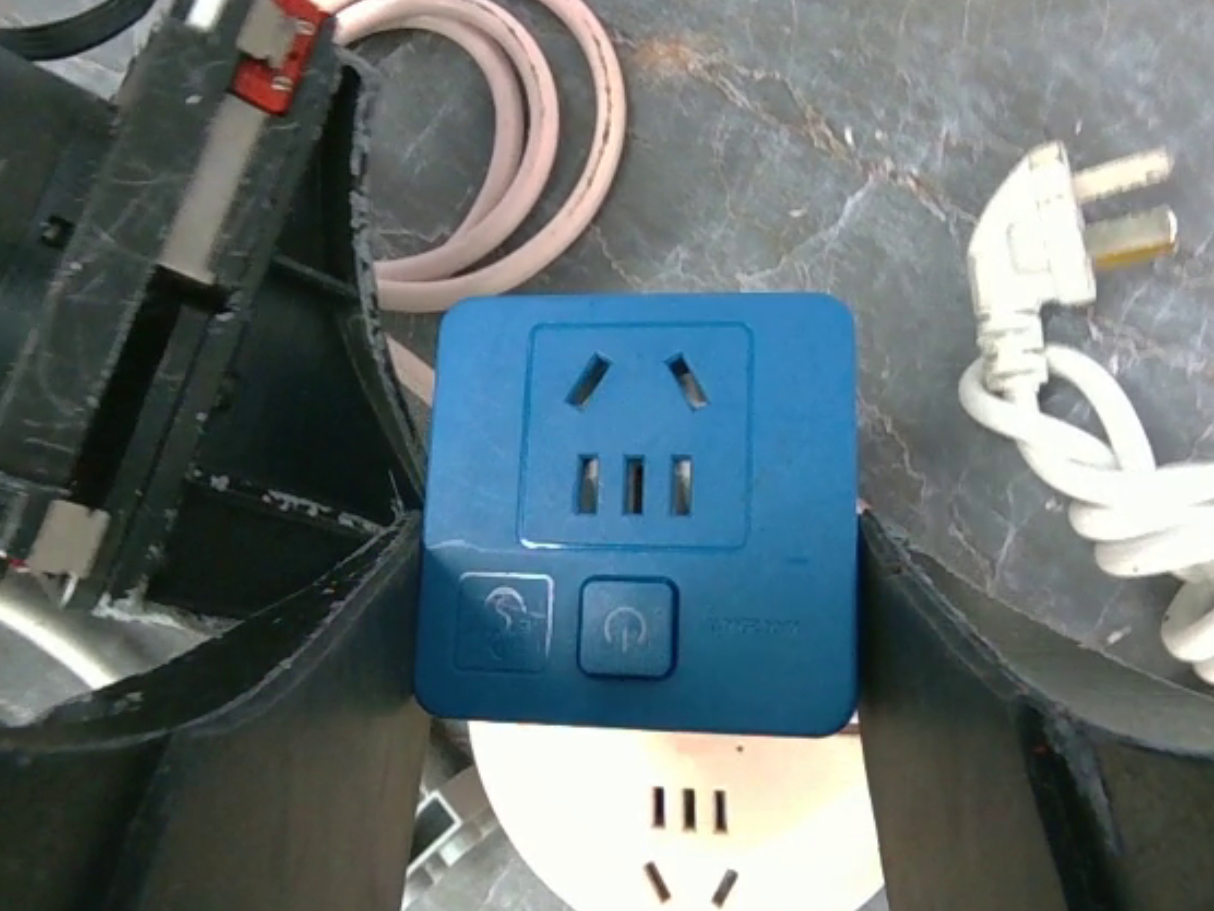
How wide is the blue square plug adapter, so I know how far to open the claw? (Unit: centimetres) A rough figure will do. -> I'd say 6 cm.
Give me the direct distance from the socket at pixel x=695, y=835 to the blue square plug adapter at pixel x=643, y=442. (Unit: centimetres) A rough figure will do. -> The distance is about 10 cm.
